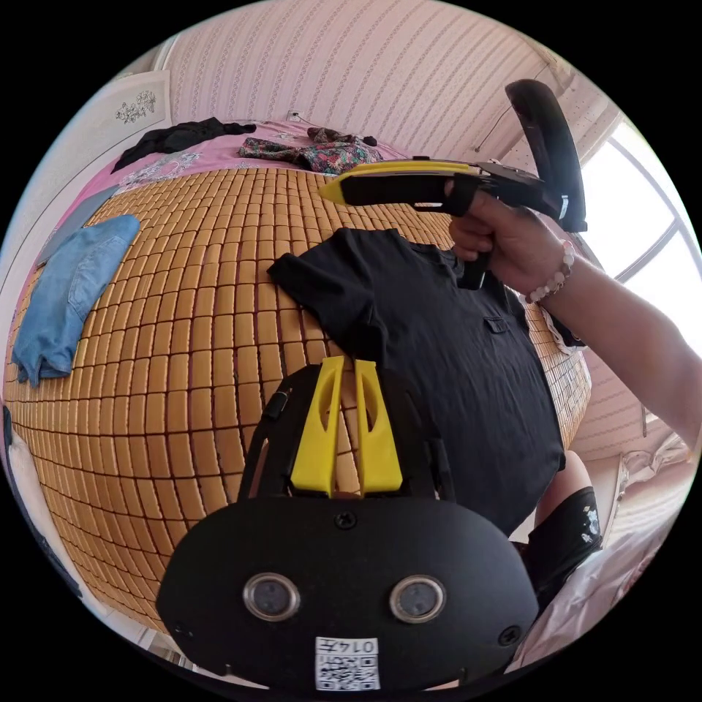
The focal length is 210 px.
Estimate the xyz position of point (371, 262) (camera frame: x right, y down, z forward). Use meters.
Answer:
(0.025, -0.147, 0.303)

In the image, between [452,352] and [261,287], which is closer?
[261,287]

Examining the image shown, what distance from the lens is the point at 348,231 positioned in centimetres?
29.9

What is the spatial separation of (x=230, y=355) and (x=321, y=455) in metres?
0.168

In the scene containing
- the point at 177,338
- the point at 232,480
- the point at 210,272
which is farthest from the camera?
the point at 210,272

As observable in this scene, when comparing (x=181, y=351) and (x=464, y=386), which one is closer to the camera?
(x=181, y=351)

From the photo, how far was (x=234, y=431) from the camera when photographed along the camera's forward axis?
0.158 metres

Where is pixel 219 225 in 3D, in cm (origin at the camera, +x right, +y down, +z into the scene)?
(-21.2, -20.4, 24.1)

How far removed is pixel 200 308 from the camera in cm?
19.0

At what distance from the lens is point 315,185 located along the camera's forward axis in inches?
14.94

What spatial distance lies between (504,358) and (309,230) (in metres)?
0.427

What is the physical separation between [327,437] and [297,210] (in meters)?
0.386

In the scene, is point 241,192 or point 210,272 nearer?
point 210,272

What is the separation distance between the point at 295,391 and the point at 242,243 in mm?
264

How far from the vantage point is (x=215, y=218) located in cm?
24.4

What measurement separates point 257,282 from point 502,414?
413 mm

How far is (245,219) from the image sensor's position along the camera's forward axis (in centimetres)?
26.1

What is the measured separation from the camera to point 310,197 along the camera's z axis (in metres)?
0.349

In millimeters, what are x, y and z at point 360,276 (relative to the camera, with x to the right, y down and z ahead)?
(7, -113, 279)

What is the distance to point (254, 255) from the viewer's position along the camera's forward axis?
23.7cm

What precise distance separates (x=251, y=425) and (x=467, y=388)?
0.280 m

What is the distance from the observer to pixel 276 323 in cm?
21.4

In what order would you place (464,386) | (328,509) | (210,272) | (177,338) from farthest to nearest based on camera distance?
(464,386)
(210,272)
(177,338)
(328,509)
